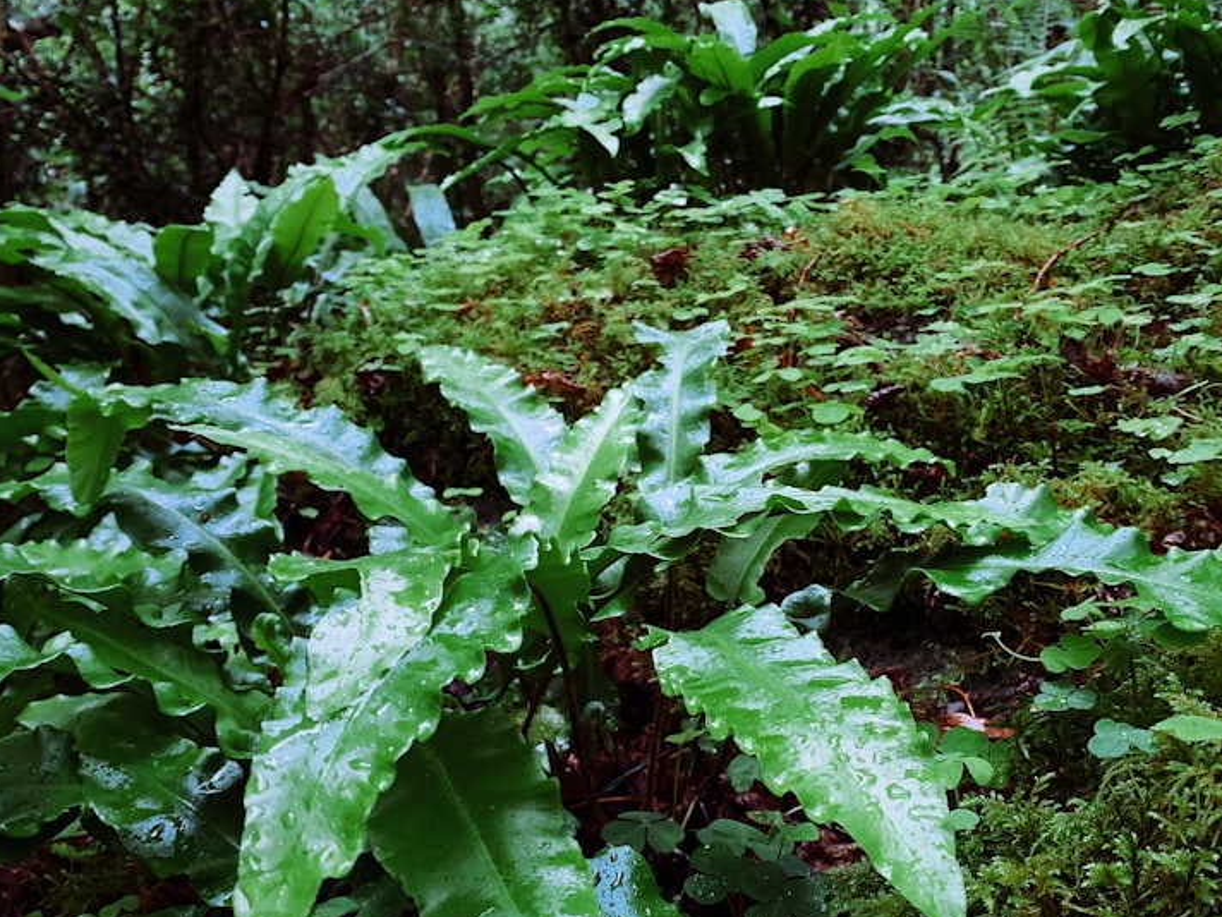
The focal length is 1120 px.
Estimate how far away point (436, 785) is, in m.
0.47
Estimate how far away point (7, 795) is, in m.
0.54
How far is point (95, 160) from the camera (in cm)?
206.9
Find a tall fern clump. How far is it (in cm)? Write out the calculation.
Pixel: (716, 107)
Edge pixels: (438, 131), (943, 107)
Apparent span = √((943 - 438)² + (131 - 107)²) = 506 px
True span ≈ 64.2 cm
Depth = focal length × true span / apparent span = 1120 × 64.2 / 506 = 142.1 cm
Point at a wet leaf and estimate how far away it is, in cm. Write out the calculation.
Pixel: (826, 747)
Edge pixels: (702, 627), (963, 892)
Apparent span = √((963 - 702)² + (892 - 627)²) = 372 px
True span ≈ 14.5 cm
Depth = focal length × true span / apparent span = 1120 × 14.5 / 372 = 43.7 cm
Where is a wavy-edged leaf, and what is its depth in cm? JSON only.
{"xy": [1214, 605], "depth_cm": 48.6}
